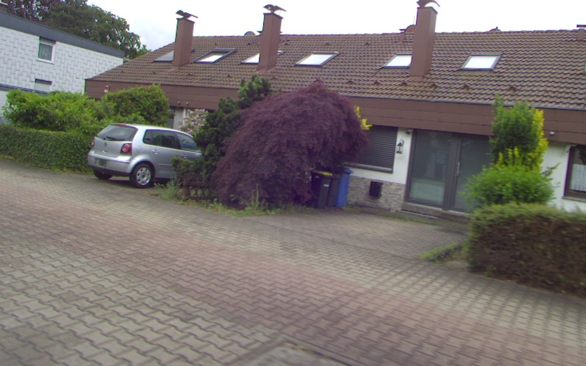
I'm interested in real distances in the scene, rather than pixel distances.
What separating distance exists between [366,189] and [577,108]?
5.69m

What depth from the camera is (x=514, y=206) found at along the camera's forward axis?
20.8 ft

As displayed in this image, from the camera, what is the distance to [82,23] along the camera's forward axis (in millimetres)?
59397

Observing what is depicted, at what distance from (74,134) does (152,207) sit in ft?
16.3

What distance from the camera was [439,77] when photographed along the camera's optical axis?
13.8 m

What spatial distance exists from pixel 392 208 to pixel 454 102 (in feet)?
10.8

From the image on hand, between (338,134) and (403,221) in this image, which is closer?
(338,134)

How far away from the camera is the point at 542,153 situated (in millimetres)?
10066

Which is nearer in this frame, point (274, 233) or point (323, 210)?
point (274, 233)

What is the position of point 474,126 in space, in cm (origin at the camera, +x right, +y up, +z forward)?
(463, 138, 1160)

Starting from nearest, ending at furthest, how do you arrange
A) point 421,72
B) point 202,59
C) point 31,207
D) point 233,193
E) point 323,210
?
point 31,207 < point 233,193 < point 323,210 < point 421,72 < point 202,59

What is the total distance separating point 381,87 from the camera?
13835 mm

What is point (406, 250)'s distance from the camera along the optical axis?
24.7 feet

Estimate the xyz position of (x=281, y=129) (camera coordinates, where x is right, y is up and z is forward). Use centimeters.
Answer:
(-23, 108, 952)

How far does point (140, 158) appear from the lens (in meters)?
10.6

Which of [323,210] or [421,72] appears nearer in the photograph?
[323,210]

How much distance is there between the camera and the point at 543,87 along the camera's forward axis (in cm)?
1185

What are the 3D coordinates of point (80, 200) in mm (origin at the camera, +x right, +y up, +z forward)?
(-3903, -304, 8590)

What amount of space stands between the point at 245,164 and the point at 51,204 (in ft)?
12.4

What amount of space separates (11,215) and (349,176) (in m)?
8.49

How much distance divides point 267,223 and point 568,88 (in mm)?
8709

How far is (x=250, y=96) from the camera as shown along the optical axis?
11.2 metres

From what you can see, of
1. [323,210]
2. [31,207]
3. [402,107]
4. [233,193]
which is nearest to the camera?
[31,207]
